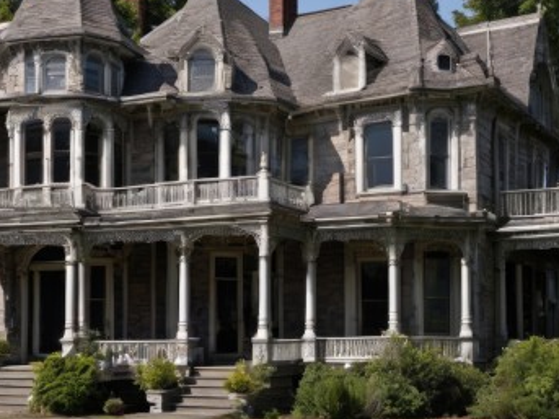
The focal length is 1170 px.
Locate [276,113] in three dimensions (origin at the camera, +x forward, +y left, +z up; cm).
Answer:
(3240, 9, 266)

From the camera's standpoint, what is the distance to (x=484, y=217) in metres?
30.0

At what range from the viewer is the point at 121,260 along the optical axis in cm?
3222

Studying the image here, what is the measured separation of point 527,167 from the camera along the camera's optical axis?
1403 inches

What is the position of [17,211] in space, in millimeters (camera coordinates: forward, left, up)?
(30129, 6826, -47)

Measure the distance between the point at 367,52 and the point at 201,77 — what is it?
4605 millimetres

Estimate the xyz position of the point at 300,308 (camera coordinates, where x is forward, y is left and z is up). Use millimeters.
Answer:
(32066, -570, -2704)

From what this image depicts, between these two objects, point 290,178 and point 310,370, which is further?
point 290,178

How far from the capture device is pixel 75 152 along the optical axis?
101 feet

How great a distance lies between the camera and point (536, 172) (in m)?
36.6

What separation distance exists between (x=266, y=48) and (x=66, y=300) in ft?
35.0

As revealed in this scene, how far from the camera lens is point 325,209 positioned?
31079 mm

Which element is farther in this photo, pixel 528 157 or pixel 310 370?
pixel 528 157

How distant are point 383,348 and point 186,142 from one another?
811cm

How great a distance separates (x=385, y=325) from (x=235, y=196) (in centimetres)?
575

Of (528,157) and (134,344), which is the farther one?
(528,157)

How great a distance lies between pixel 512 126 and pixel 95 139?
39.0 ft

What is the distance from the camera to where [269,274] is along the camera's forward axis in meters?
29.3

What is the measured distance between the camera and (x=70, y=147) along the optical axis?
31.1m

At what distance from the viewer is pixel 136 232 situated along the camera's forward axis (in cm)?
2938

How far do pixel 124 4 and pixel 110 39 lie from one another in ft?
36.1
